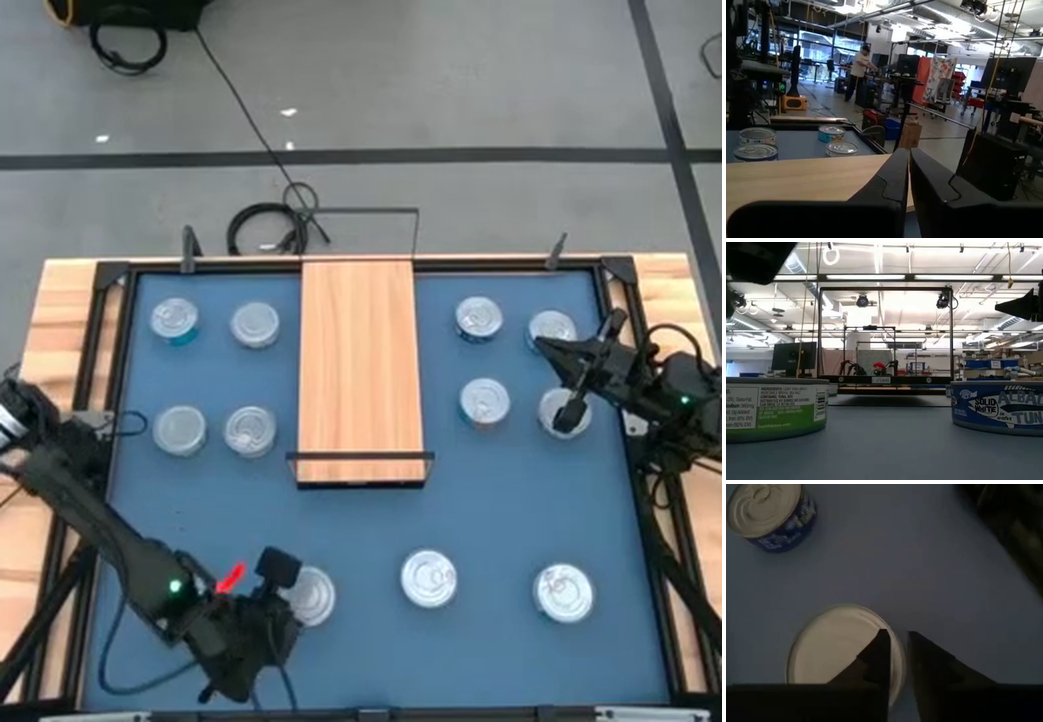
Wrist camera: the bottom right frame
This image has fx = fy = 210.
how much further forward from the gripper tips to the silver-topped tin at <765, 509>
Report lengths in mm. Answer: Something like 131 millimetres.
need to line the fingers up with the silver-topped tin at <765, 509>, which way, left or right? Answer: Going by the photo, left.
